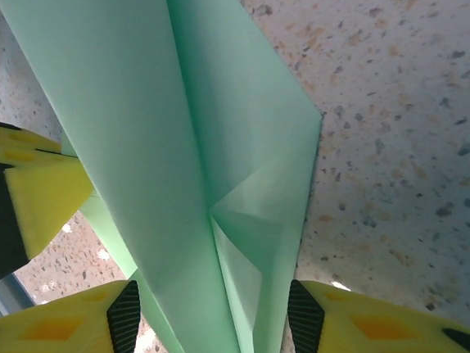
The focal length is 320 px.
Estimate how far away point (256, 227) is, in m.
0.120
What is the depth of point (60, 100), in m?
0.107
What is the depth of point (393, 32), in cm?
8.7
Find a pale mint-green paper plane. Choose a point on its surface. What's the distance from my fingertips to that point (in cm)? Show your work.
Where the fingertips would meet: at (213, 296), depth: about 9.3 cm
Pale mint-green paper plane: at (192, 128), depth: about 12.8 cm
Ahead = object depth - fingertip depth = 12.8 - 9.3 = 3.5 cm
Right of the fingertips: about -0.8 cm
Down from the fingertips: about -5.4 cm
Straight-line distance = sqrt(ahead^2 + right^2 + down^2) = sqrt(3.5^2 + (-0.8)^2 + (-5.4)^2) = 6.5 cm
